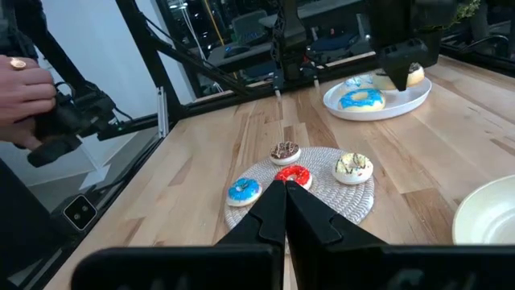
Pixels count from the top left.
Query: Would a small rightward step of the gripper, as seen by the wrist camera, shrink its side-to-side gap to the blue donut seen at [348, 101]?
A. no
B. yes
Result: B.
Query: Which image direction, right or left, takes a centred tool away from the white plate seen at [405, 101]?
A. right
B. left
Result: B.
